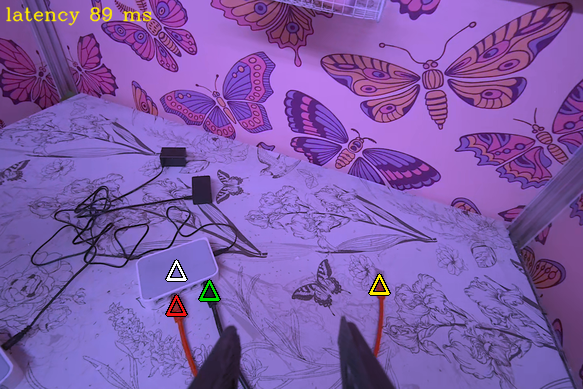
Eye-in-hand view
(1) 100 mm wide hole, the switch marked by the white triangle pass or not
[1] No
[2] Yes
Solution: 2
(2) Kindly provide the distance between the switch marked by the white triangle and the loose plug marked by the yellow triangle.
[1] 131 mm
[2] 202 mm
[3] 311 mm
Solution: 3
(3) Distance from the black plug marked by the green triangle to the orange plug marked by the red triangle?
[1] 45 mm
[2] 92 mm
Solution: 1
